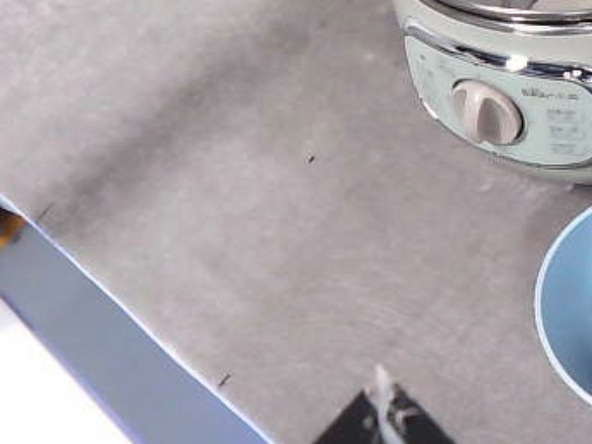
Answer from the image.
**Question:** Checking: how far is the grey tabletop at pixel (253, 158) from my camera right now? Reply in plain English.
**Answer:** In camera coordinates, the grey tabletop at pixel (253, 158) has a depth of 21.3 in.

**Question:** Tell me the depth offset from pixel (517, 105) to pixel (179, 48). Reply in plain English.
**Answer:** Measured from the camera, pixel (179, 48) sits behind pixel (517, 105) by 11.2 in.

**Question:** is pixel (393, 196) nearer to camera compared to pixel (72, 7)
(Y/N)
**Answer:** Y

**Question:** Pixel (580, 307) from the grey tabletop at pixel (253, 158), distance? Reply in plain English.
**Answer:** Between pixel (580, 307) and the grey tabletop at pixel (253, 158), the distance is 10.2 in.

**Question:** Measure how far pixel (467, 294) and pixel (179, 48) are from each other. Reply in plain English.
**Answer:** The distance separating pixel (467, 294) and pixel (179, 48) is roughly 13.1 in.

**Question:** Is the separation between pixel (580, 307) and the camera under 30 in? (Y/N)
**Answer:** Y

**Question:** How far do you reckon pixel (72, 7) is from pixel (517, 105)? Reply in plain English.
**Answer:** The direct distance between pixel (72, 7) and pixel (517, 105) works out to 19.4 in.

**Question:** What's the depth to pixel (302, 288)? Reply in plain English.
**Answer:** The z-distance from the camera to pixel (302, 288) is 18.5 in.

